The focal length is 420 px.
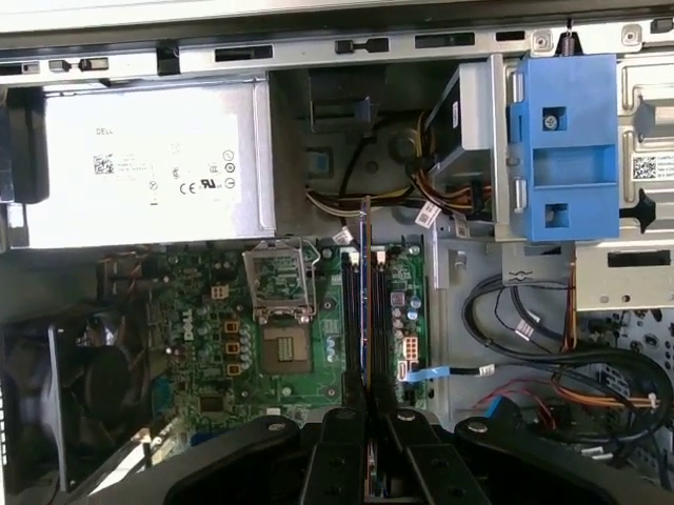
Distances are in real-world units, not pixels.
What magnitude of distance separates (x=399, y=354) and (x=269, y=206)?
196 mm

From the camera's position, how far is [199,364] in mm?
358

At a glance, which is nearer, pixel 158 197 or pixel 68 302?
pixel 158 197

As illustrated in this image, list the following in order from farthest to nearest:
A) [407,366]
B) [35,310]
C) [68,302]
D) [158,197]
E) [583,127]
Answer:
1. [407,366]
2. [68,302]
3. [35,310]
4. [158,197]
5. [583,127]

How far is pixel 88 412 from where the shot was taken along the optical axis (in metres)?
0.24

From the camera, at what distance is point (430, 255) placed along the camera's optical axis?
350 millimetres

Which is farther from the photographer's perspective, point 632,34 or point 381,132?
point 381,132

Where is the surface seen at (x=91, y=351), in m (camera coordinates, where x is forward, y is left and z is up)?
(0.248, 0.149, -0.057)

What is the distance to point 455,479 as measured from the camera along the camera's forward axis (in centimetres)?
8.2

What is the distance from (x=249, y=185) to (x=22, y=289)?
0.14 meters

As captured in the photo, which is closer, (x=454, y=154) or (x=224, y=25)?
(x=224, y=25)

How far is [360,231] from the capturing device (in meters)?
0.34

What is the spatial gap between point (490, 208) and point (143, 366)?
287 mm

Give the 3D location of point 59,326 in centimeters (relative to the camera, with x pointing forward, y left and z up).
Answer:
(21.7, 14.6, -3.7)

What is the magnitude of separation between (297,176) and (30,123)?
0.15 m

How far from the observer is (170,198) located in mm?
207

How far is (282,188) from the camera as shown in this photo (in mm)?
228

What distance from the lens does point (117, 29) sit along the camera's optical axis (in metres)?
0.19

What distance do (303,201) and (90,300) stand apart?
16.3cm

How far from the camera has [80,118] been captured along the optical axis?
0.21m

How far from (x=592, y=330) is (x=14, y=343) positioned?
40.6 centimetres

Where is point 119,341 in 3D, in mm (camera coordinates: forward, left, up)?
(277, 146, -57)

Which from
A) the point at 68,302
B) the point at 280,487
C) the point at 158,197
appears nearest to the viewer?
the point at 280,487
